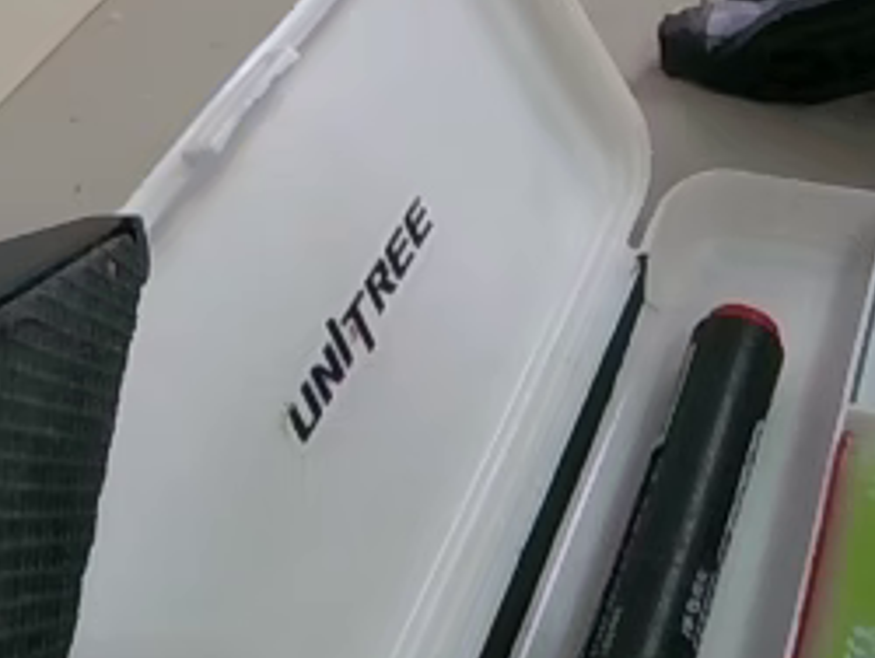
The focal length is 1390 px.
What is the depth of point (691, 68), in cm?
35.3
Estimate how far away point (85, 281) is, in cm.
9.0
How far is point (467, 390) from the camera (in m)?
0.25
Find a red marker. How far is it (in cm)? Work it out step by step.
Position in the image: (638, 649)
Edge pixels: (595, 621), (695, 654)
Size in the image = sqrt((695 - 595)^2 + (654 - 621)^2) = 105 px
True size: about 1.7 cm
Distance from the camera = focal length * true size / size in the image = 1390 * 1.7 / 105 = 22.5 cm
